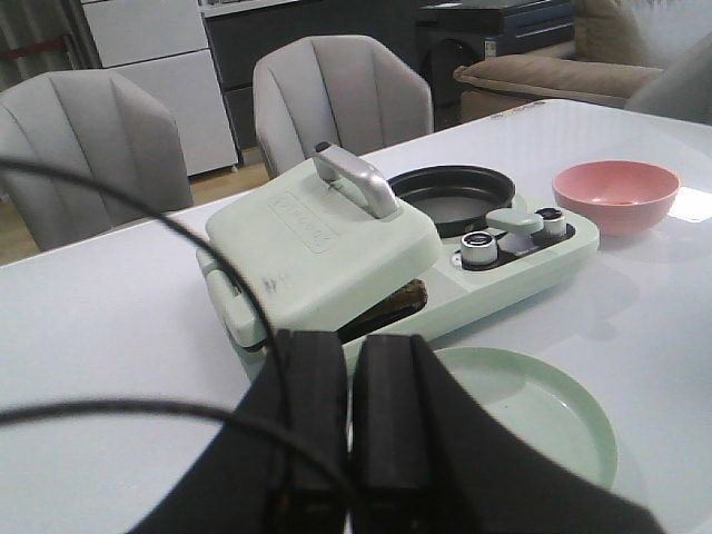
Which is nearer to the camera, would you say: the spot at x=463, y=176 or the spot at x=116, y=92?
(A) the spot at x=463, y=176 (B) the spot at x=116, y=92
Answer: A
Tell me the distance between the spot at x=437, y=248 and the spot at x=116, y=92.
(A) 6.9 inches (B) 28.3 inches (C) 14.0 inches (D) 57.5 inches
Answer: D
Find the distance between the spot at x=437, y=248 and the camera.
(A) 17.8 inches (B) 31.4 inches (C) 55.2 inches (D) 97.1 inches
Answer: A
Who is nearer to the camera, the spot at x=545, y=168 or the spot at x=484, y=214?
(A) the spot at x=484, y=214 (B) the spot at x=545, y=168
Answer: A
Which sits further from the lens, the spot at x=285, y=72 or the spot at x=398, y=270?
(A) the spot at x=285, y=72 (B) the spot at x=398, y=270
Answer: A
